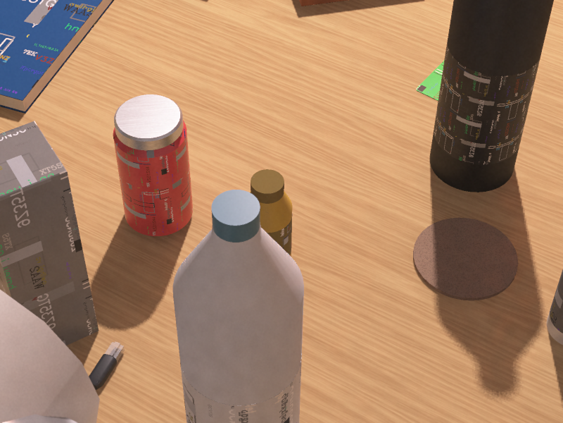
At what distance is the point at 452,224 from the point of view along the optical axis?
1071 mm

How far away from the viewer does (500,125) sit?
103.8 centimetres

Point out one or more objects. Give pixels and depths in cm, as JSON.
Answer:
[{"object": "bottle", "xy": [239, 321], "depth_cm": 69.3}, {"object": "jar", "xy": [153, 164], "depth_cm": 98.3}]

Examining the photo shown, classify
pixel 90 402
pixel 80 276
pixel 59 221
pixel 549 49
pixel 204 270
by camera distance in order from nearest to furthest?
pixel 90 402, pixel 204 270, pixel 59 221, pixel 80 276, pixel 549 49

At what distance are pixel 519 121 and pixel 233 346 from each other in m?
0.469

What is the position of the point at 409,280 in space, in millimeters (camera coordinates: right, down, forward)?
(122, 66, 1028)

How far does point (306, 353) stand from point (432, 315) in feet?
0.408

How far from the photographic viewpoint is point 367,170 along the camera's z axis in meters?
1.125

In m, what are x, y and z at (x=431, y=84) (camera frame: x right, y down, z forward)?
(0.168, -0.141, 1.215)

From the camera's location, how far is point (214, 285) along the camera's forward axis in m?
0.688

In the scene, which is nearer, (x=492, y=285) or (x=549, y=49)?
(x=492, y=285)

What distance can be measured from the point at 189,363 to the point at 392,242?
0.366m

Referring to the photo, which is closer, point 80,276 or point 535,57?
point 80,276

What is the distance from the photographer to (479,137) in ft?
3.445

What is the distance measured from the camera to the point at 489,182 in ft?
3.603

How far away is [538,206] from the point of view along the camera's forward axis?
109.3cm

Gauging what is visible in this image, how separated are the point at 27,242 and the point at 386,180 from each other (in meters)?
0.405

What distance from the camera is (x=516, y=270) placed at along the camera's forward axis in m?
1.033
